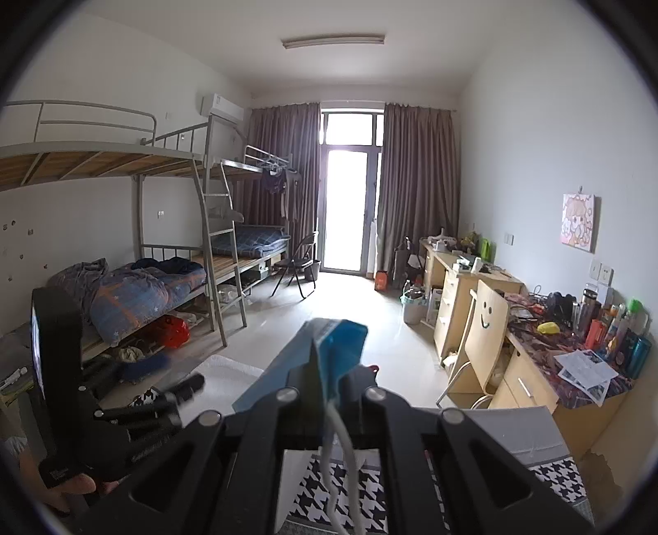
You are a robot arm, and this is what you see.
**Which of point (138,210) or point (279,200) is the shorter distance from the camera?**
Point (138,210).

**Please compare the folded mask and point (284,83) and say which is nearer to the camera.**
The folded mask.

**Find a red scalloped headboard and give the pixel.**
Can't see any red scalloped headboard.

